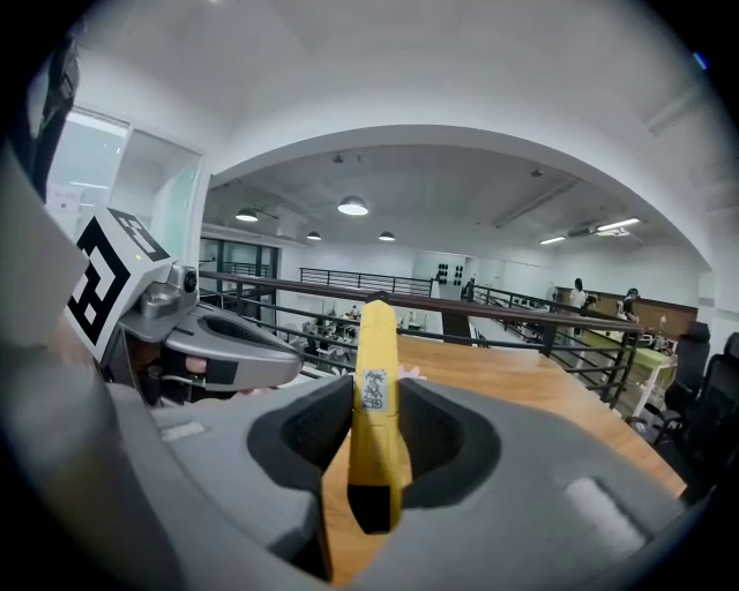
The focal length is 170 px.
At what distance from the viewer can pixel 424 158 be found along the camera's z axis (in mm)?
2608

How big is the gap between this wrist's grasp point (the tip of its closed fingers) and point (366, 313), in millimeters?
47

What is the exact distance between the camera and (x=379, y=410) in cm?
9.8

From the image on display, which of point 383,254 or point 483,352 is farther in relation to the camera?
point 383,254

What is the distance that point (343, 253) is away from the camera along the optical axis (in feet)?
21.055

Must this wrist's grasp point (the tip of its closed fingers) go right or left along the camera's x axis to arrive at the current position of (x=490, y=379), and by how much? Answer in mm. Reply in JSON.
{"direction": "right", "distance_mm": 479}

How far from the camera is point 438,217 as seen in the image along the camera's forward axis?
16.709 feet

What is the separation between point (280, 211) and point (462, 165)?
4.690 metres

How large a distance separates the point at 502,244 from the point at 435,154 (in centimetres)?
409.1

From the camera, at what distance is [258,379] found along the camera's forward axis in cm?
10.6

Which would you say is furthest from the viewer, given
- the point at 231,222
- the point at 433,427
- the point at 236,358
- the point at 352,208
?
the point at 231,222

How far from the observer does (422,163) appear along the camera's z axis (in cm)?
274.6

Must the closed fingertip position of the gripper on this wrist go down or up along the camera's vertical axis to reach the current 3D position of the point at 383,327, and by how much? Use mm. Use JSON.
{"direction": "up", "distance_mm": 25}

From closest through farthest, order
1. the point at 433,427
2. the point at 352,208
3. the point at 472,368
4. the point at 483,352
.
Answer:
the point at 433,427 < the point at 472,368 < the point at 483,352 < the point at 352,208

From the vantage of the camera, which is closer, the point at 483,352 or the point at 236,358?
the point at 236,358

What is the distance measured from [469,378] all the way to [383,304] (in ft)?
2.198

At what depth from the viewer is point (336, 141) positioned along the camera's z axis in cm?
111.8

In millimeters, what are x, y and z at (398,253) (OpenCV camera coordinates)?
(940, -1345, 6146)

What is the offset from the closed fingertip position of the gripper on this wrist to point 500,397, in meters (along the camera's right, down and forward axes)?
(0.447, 0.317, 0.357)

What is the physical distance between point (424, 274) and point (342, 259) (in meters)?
3.149

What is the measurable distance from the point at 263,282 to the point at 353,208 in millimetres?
2039

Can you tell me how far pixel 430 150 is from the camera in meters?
2.365

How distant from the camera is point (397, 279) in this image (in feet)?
20.707

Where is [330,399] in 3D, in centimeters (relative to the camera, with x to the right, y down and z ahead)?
(-2.2, 5.7, 8.0)

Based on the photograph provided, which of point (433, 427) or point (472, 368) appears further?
point (472, 368)

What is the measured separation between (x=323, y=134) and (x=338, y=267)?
18.294ft

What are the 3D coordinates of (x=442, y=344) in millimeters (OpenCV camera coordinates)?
(395, 306, 921)
